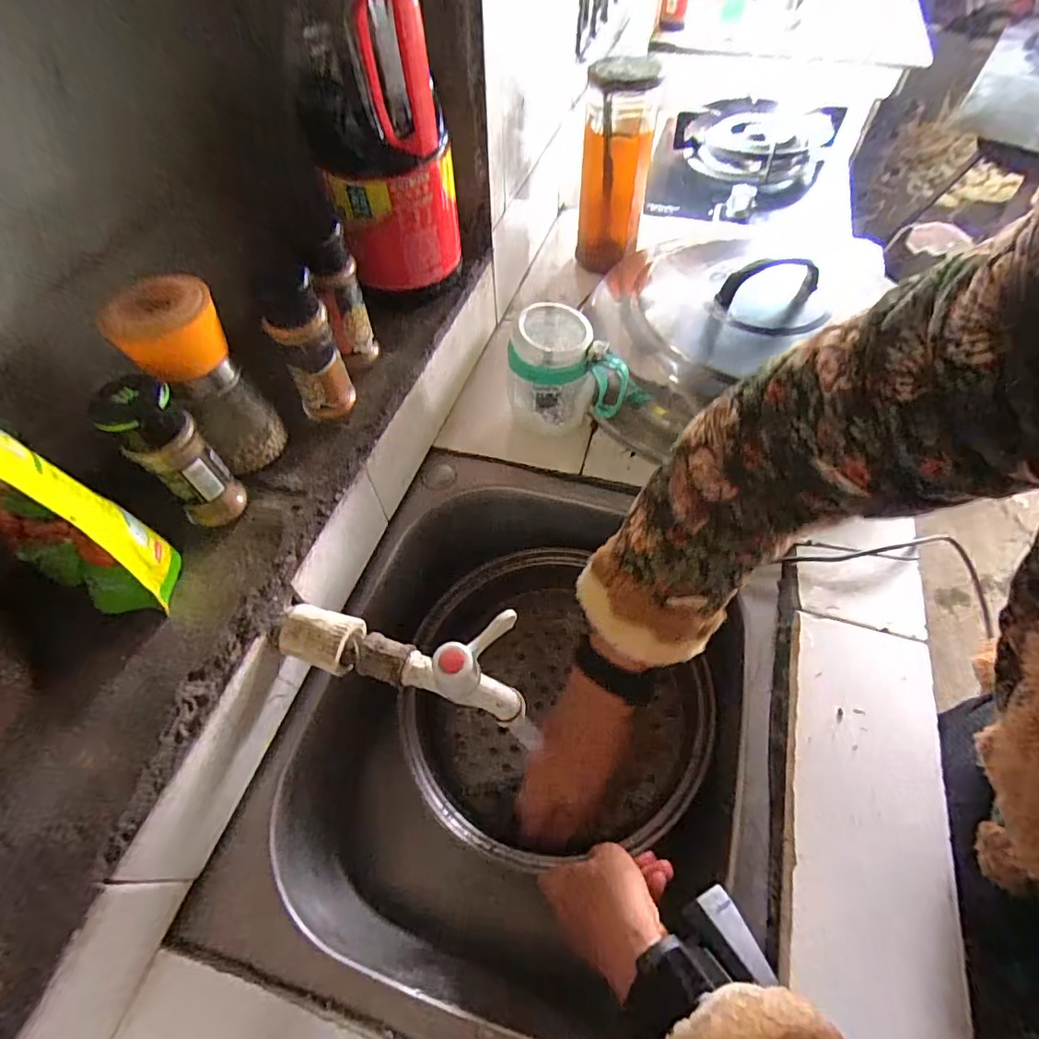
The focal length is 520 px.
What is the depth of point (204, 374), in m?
0.330
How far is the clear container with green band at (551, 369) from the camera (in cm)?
50.2
